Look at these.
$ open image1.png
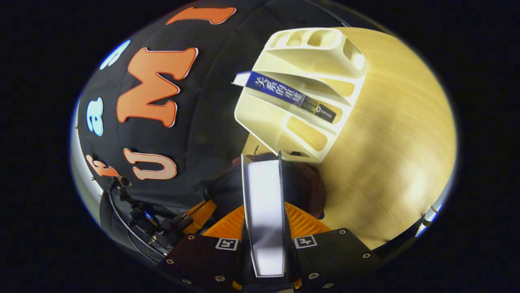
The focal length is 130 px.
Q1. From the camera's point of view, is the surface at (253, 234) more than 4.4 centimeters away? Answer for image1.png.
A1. yes

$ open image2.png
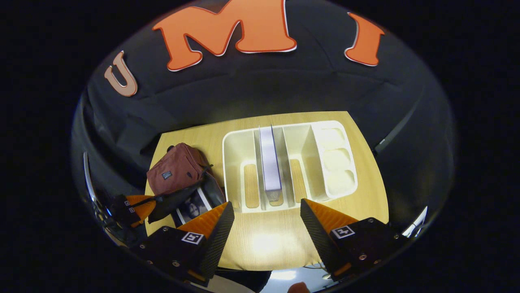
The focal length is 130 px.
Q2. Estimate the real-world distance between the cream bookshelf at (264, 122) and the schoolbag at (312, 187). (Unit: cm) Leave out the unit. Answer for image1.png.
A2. 25.7

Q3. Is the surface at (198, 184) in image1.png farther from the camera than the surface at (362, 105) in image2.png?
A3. yes

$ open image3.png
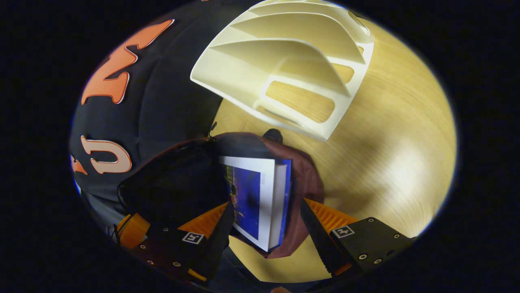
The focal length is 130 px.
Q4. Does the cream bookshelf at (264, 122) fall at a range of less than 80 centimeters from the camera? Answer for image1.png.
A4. yes

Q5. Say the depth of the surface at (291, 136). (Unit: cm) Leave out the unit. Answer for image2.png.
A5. 38.1

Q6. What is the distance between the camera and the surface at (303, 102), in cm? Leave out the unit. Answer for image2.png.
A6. 50.2

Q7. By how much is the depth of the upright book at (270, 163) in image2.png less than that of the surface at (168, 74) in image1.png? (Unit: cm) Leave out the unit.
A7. 4.7

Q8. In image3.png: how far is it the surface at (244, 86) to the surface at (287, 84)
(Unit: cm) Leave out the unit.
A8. 9.7

